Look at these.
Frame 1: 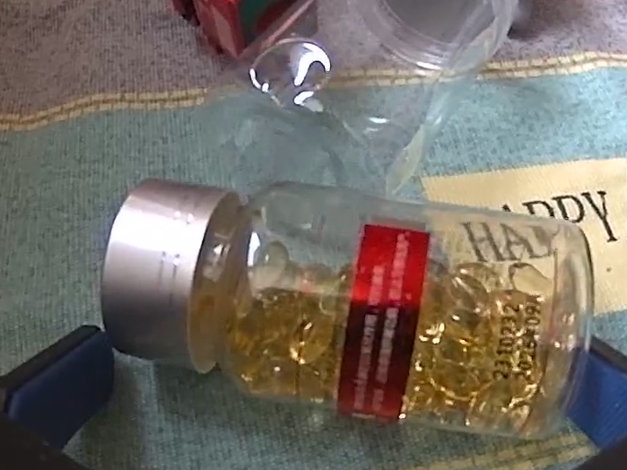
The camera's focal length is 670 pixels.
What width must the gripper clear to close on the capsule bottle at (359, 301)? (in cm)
around 4.2 centimeters
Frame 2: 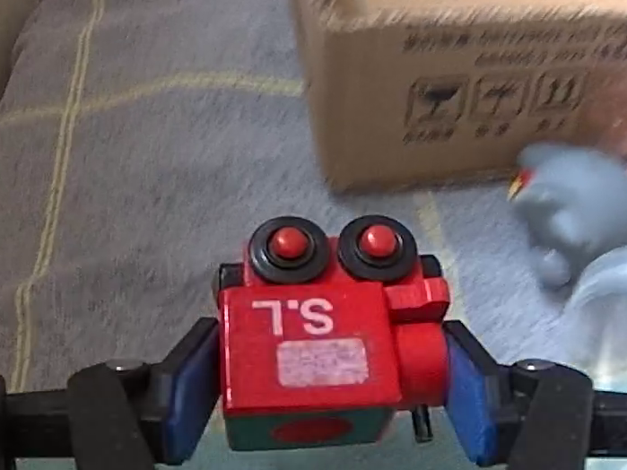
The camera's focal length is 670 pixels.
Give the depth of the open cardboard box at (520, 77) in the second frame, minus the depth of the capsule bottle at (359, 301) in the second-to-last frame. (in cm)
11.3 centimeters
